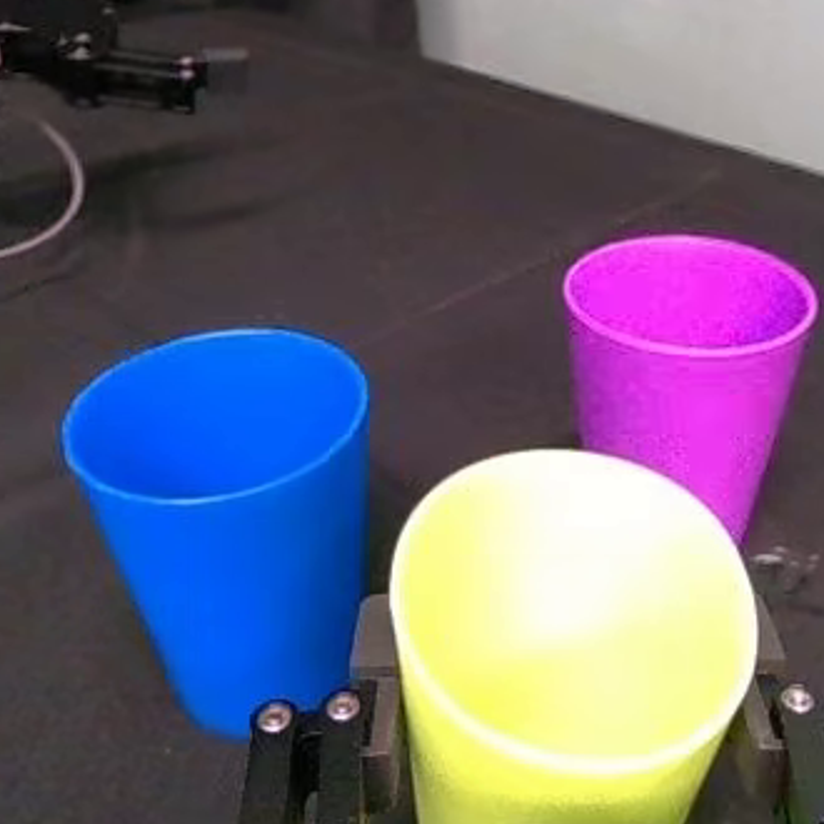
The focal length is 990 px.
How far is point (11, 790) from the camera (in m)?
0.220
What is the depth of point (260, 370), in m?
0.238
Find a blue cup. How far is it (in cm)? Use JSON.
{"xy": [220, 515], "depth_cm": 18.1}
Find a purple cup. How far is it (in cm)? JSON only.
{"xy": [687, 365], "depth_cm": 22.6}
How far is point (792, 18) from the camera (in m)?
0.807
